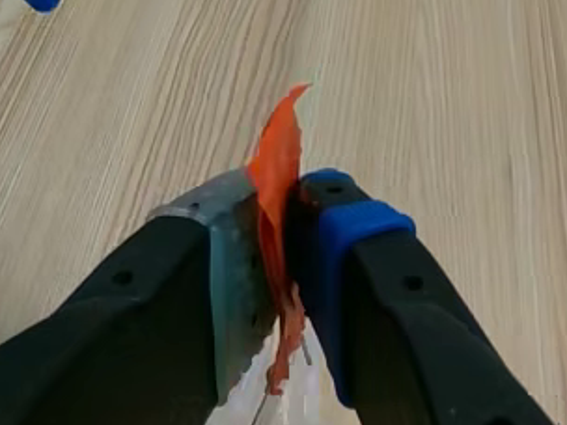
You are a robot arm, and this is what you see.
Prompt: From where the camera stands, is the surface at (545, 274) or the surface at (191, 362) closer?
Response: The surface at (191, 362)

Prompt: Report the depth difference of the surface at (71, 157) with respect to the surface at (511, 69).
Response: -85 millimeters

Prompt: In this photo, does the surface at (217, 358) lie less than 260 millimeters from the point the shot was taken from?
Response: Yep

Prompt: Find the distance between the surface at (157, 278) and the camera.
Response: 91 millimeters

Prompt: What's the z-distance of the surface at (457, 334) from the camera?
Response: 78 millimeters

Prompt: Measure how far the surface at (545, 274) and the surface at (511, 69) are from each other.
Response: 158 millimeters

